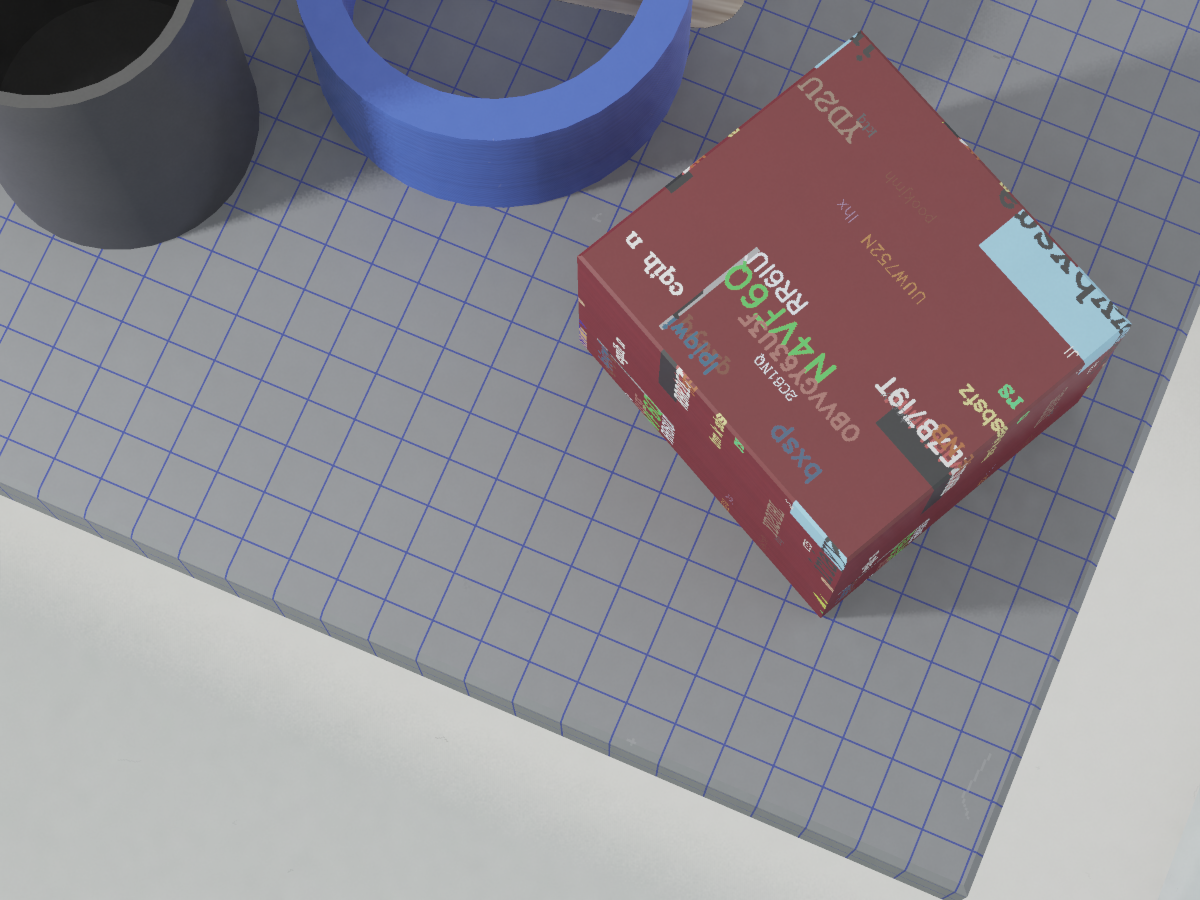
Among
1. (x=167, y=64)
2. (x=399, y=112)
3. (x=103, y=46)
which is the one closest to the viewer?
(x=167, y=64)

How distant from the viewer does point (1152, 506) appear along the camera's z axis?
1.38 m

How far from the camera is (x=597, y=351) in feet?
2.09

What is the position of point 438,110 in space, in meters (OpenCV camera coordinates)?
(-0.038, -0.079, 0.610)

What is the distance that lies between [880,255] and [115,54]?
21.0cm

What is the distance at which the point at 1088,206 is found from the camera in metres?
0.66

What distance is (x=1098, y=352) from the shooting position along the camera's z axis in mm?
575

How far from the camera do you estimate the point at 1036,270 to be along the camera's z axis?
0.58 meters

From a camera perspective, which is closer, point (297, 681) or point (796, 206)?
point (796, 206)

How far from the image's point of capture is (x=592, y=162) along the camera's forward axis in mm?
641

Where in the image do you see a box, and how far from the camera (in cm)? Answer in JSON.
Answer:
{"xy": [842, 321], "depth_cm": 57.6}

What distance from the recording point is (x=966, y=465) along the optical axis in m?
0.57

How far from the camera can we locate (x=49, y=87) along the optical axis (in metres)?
0.66

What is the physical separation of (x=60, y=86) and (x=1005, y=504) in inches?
10.17

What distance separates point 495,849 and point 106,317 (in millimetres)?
735

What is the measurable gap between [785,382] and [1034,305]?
5.8cm

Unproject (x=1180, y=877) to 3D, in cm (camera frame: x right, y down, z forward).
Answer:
(28.8, 21.2, 129.8)

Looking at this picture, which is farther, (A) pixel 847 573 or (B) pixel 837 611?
(B) pixel 837 611
